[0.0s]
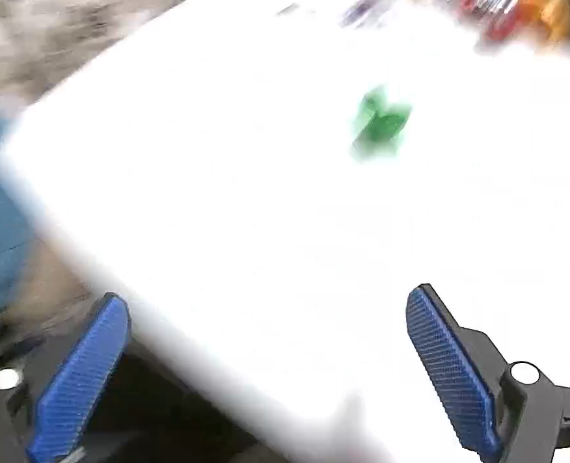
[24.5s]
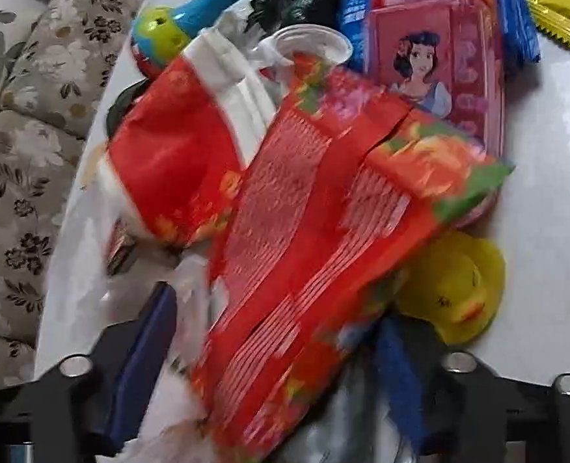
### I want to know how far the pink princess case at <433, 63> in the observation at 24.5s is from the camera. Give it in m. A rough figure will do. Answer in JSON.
{"estimate_m": 0.10}

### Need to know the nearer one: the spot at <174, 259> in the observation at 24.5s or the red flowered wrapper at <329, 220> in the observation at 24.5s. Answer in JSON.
{"estimate": "red flowered wrapper at <329, 220> in the observation at 24.5s"}

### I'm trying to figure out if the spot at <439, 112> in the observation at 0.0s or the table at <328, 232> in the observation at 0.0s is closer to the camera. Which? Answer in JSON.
{"estimate": "table at <328, 232> in the observation at 0.0s"}

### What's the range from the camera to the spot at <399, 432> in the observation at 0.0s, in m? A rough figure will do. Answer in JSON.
{"estimate_m": 0.14}

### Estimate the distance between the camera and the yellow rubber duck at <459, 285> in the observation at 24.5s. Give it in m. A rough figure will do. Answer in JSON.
{"estimate_m": 0.11}

